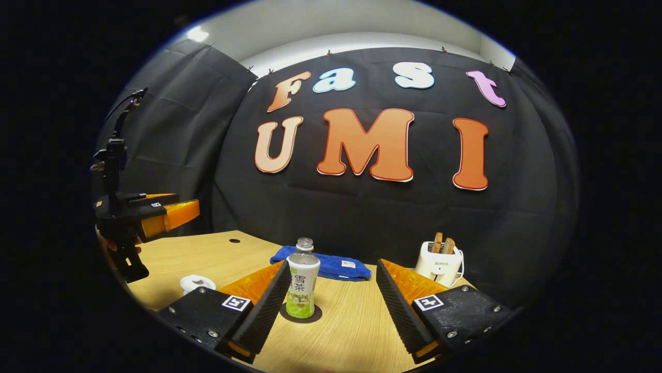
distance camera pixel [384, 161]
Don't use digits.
five hundred nineteen millimetres
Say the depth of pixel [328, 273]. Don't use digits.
four hundred seventy-seven millimetres
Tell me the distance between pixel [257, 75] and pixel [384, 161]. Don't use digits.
one thousand six hundred thirty-five millimetres
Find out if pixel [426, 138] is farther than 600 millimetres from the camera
no
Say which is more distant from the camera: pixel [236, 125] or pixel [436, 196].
pixel [236, 125]
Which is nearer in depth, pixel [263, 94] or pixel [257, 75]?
pixel [263, 94]
